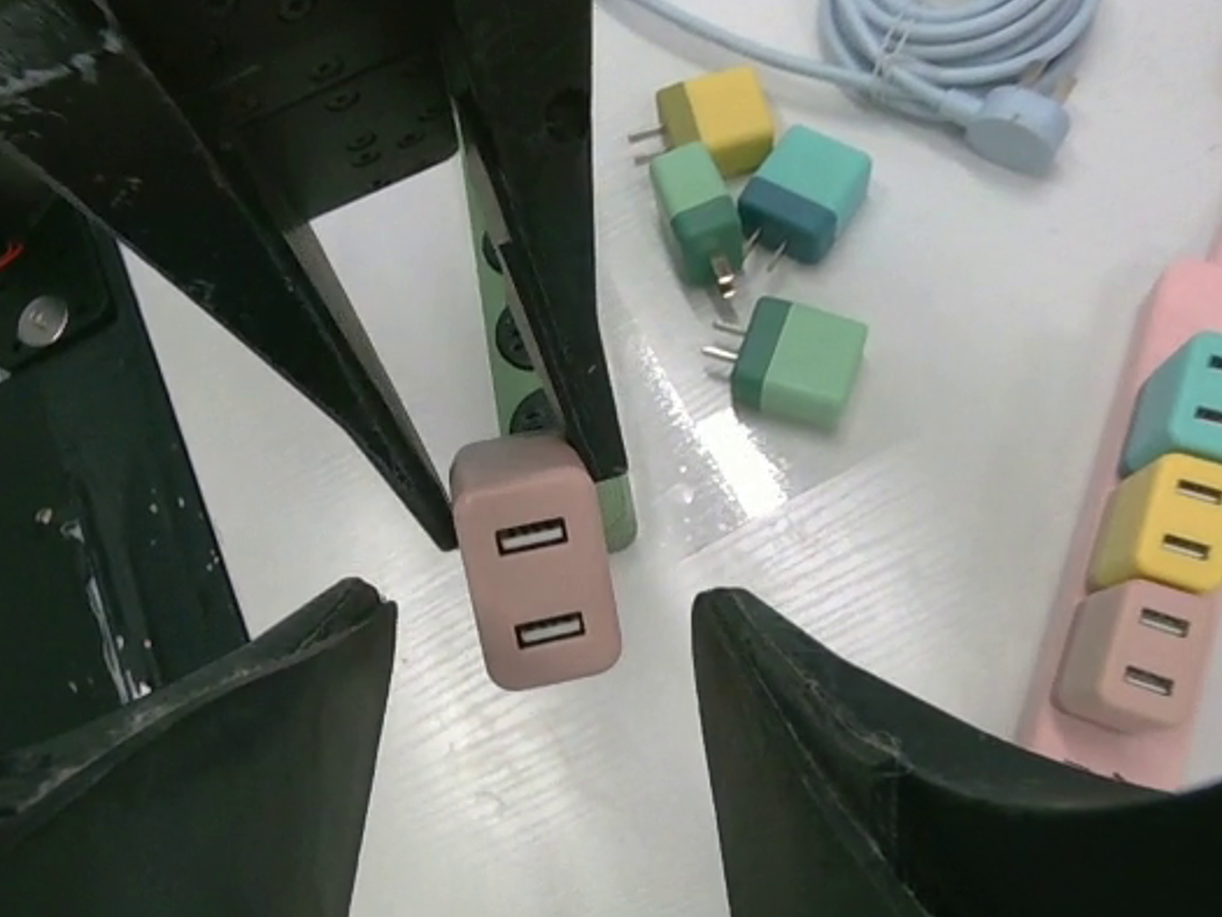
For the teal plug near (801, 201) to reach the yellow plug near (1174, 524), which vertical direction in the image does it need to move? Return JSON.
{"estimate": "down"}
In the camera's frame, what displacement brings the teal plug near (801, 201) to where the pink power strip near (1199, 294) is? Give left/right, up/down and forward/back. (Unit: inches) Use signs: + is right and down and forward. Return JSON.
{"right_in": 5.3, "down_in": 1.9, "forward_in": -1.8}
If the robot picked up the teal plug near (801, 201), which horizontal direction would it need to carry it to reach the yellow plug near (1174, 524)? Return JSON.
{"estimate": "right"}
